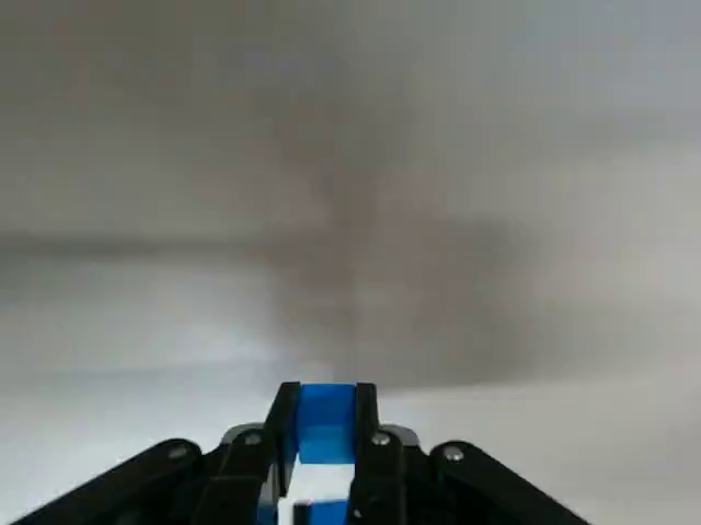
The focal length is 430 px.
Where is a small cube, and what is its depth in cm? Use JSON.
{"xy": [325, 420], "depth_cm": 13.3}
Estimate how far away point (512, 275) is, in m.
0.18
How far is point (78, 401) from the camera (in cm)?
19.8
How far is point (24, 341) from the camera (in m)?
0.18
